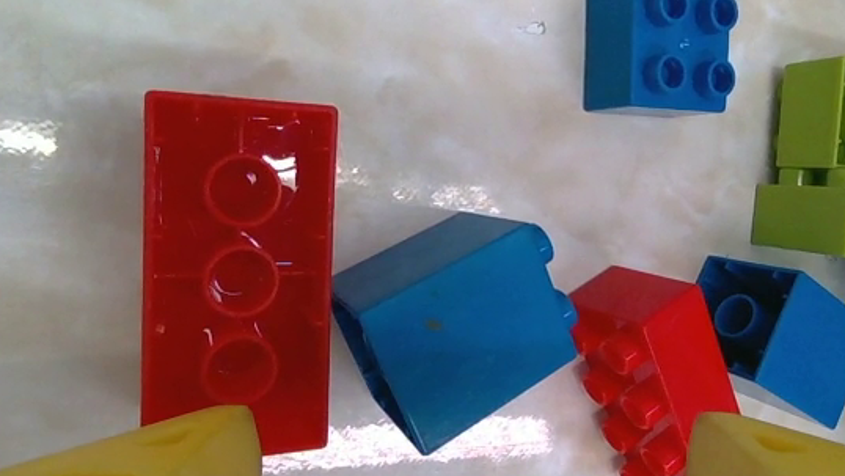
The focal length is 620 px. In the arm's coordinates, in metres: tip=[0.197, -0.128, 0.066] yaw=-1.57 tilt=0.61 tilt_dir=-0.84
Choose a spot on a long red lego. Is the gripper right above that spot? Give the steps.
Long red lego: pixel (239, 170)
Where the gripper would land: (415, 393)
Error right in the picture ≈ -0.029 m
Error up in the picture ≈ 0.041 m
Picture right, in the arm's axes = (cos(yaw), sin(yaw)) = (cos(-1.57), sin(-1.57)) = (0.001, -1.000)
Picture up, in the arm's axes = (-sin(yaw), cos(yaw)) = (1.000, 0.001)
Move = error right × picture right + error up × picture up = -0.029 × (0.001, -1.000) + 0.041 × (1.000, 0.001) = (0.041, 0.029) m
Target = tip + move = (0.197, -0.128) + (0.041, 0.029) = (0.238, -0.099) m
Distance to move = √(0.041² + 0.029²) = 0.050 m
Lined up (within 0.02 m)? 0.050 ≥ 0.02, so no
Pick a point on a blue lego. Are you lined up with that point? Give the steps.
Blue lego: pixel (453, 319)
Where the gripper would land: (415, 393)
Error right in the picture ≈ 0.007 m
Error up in the picture ≈ 0.013 m
Picture right, in the arm's axes = (cos(yaw), sin(yaw)) = (cos(-1.57), sin(-1.57)) = (0.001, -1.000)
Picture up, in the arm's axes = (-sin(yaw), cos(yaw)) = (1.000, 0.001)
Move = error right × picture right + error up × picture up = 0.007 × (0.001, -1.000) + 0.013 × (1.000, 0.001) = (0.013, -0.007) m
Target = tip + move = (0.197, -0.128) + (0.013, -0.007) = (0.210, -0.135) m
Distance to move = √(0.013² + (-0.007)²) = 0.015 m
Lined up (within 0.02 m)? 0.015 < 0.02, so yes
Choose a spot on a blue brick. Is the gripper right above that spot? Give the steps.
Blue brick: pixel (658, 30)
Where the gripper would land: (415, 393)
Error right in the picture ≈ 0.066 m
Error up in the picture ≈ 0.075 m
Picture right, in the arm's axes = (cos(yaw), sin(yaw)) = (cos(-1.57), sin(-1.57)) = (0.001, -1.000)
Picture up, in the arm's axes = (-sin(yaw), cos(yaw)) = (1.000, 0.001)
Move = error right × picture right + error up × picture up = 0.066 × (0.001, -1.000) + 0.075 × (1.000, 0.001) = (0.075, -0.066) m
Target = tip + move = (0.197, -0.128) + (0.075, -0.066) = (0.272, -0.194) m
Distance to move = √(0.075² + (-0.066)²) = 0.100 m
Lined up (within 0.02 m)? 0.100 ≥ 0.02, so no
